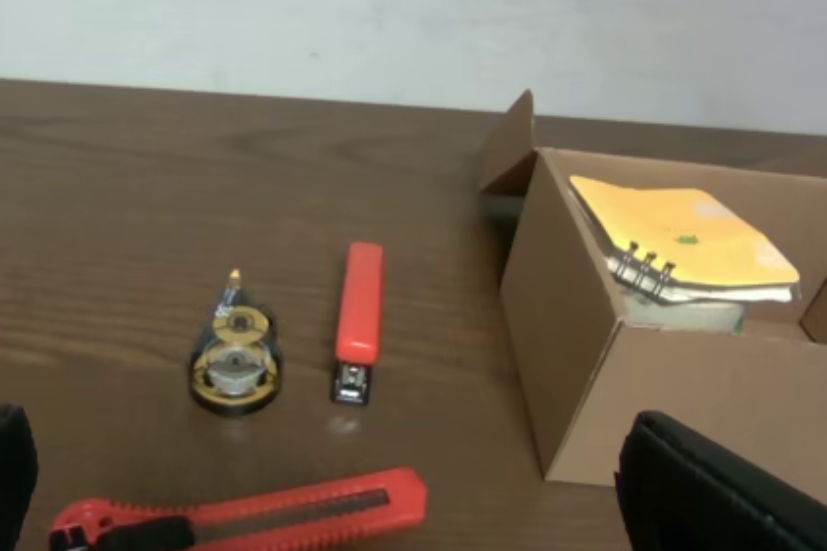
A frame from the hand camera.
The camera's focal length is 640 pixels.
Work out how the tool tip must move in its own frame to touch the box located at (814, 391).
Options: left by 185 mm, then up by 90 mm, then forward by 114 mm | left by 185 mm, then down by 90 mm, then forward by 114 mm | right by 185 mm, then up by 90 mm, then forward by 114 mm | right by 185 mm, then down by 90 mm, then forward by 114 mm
right by 185 mm, then down by 90 mm, then forward by 114 mm
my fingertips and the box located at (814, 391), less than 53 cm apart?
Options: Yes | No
Yes
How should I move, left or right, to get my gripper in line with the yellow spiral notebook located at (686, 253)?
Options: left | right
right
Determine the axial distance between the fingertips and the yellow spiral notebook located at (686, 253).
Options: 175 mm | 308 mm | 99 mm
175 mm
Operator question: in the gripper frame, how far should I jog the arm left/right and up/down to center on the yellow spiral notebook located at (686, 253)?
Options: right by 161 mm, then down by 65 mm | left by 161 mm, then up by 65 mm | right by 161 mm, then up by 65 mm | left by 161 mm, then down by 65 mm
right by 161 mm, then down by 65 mm
